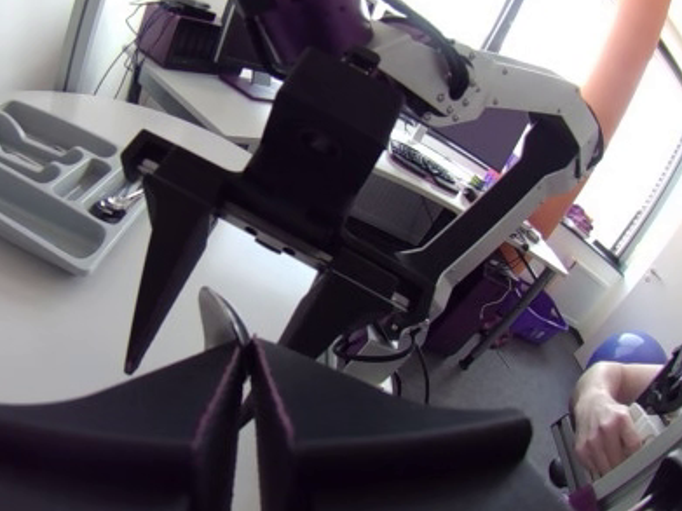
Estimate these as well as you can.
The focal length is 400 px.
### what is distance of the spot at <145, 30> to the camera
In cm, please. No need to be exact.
It's roughly 111 centimeters from the lens.

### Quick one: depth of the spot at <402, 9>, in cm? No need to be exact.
Roughly 20 centimeters.

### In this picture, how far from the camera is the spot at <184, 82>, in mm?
The depth is 1111 millimeters.

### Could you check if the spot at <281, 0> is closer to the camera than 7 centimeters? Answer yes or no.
No.

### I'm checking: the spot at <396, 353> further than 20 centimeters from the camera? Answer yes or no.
Yes.

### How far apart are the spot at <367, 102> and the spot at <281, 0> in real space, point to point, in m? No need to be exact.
Approximately 0.07 meters.

